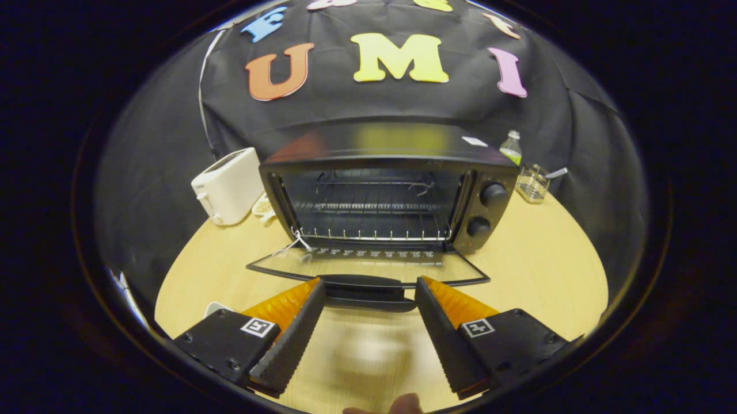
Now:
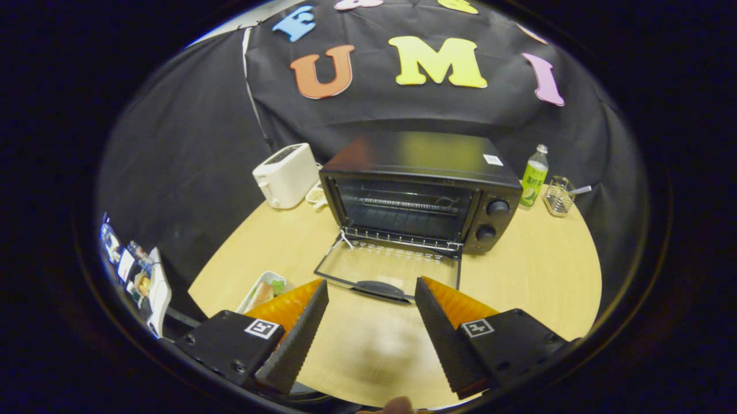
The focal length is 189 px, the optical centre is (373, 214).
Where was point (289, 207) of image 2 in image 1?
[234, 223]
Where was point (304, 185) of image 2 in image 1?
[249, 196]
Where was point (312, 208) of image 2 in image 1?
[259, 222]
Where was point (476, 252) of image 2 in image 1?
[466, 251]
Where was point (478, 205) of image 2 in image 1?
[470, 192]
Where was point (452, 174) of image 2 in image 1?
[437, 154]
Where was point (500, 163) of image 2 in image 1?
[483, 144]
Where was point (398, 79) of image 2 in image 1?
[356, 76]
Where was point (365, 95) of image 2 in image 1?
[319, 94]
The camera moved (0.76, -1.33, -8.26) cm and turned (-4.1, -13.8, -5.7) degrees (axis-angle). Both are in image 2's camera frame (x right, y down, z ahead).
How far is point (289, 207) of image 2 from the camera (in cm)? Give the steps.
Same point in image 1: (234, 223)
Lens distortion: too large to triangulate
Depth by eye ≈ 54.3 cm
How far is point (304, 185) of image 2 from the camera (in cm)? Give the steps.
Same point in image 1: (249, 196)
Lens distortion: too large to triangulate
Depth by eye ≈ 56.5 cm
